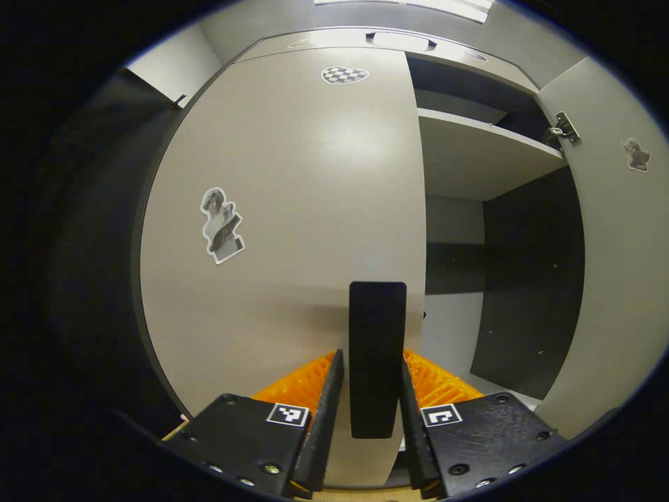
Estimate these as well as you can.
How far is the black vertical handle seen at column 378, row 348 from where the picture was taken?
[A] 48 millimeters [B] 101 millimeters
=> [B] 101 millimeters
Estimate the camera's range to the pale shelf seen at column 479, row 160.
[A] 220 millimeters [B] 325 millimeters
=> [A] 220 millimeters
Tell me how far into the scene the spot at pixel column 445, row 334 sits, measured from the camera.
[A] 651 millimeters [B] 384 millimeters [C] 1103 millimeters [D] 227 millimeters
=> [B] 384 millimeters
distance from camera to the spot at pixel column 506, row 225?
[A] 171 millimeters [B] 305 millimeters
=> [B] 305 millimeters
